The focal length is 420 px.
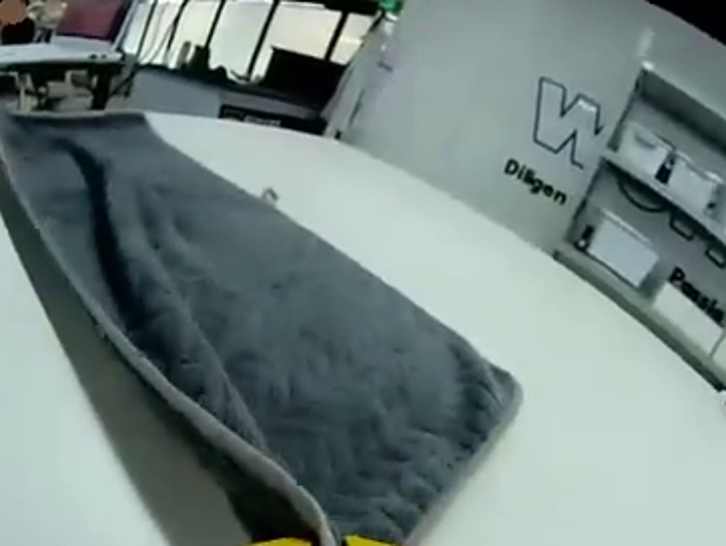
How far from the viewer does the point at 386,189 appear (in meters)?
0.87

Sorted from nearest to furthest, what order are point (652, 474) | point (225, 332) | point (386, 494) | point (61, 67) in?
1. point (386, 494)
2. point (225, 332)
3. point (652, 474)
4. point (61, 67)

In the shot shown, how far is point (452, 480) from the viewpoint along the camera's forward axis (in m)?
0.20

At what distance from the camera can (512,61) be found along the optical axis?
8.301 feet

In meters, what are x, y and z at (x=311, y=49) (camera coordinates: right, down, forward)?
(-0.459, -2.340, 3.948)

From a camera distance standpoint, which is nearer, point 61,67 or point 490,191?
point 61,67

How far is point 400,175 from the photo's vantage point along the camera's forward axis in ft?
3.83

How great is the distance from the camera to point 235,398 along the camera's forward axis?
0.19 metres

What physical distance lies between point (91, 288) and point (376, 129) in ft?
9.85

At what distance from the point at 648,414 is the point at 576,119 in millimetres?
2533

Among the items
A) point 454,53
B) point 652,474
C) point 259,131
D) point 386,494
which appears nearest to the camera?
point 386,494

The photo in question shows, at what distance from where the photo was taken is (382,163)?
4.094 ft

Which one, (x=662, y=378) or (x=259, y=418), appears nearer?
(x=259, y=418)

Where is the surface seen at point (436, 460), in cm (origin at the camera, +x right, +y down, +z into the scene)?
(4.1, 9.9, 21.0)

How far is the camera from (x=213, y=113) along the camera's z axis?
236.0cm

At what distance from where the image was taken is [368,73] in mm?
2716

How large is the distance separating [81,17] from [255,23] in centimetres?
442.5

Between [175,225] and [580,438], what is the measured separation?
0.39 meters

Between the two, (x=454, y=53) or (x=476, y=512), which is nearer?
(x=476, y=512)

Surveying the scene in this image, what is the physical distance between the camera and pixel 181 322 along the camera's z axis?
0.21 meters

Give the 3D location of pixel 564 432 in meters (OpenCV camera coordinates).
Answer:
(0.167, 0.122, 0.300)

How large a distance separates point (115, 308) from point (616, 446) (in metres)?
0.42

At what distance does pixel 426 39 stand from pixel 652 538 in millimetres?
3144
